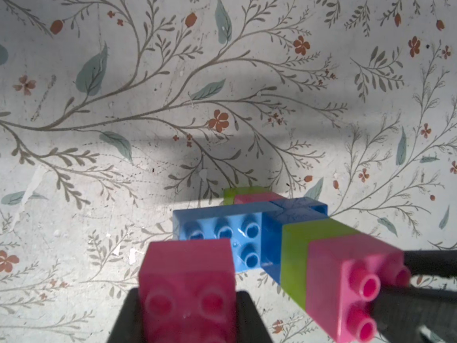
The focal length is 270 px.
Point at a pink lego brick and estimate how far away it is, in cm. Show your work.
Pixel: (186, 276)
Edge pixels: (141, 302), (235, 299)
Apparent size = sqrt((235 - 141)^2 + (302 - 299)^2) = 94 px
True size: about 2.9 cm
Depth = focal length * true size / apparent size = 270 * 2.9 / 94 = 8.3 cm
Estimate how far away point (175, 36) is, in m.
0.183
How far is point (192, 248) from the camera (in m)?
0.097
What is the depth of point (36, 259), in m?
0.170
